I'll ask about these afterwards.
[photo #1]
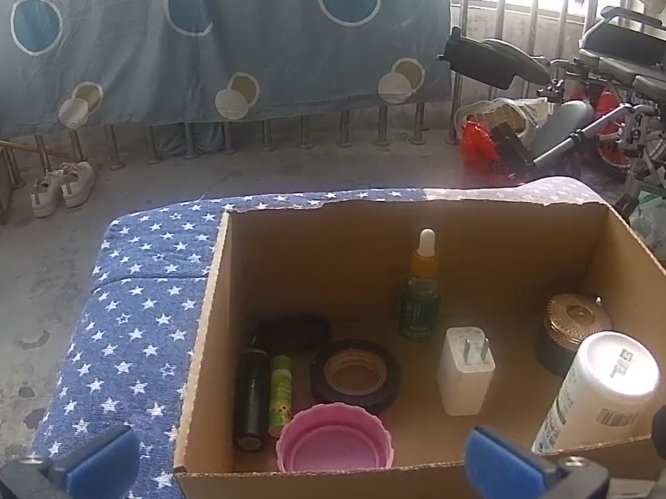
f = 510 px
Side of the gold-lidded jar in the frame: right.
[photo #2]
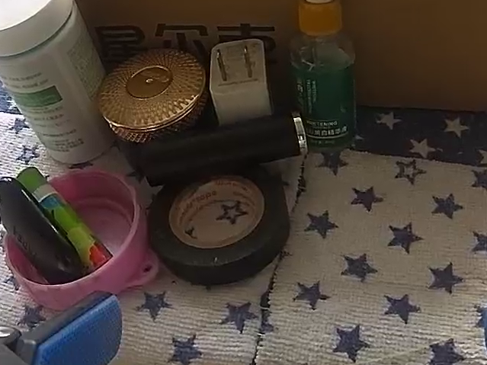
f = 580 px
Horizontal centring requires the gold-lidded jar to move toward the right.
